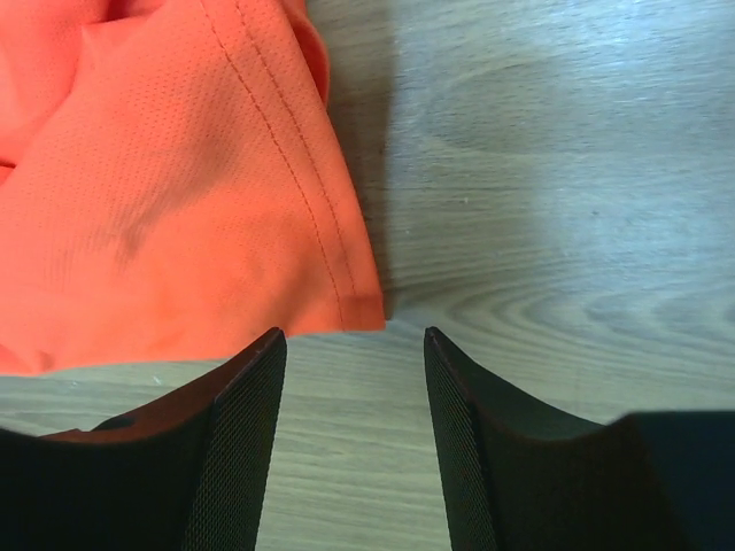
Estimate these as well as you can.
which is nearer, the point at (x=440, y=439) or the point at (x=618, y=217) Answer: The point at (x=440, y=439).
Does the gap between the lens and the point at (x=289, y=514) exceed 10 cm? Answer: Yes.
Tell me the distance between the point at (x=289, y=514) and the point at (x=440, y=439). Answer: Around 15.8 cm.
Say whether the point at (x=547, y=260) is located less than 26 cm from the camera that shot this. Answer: Yes.
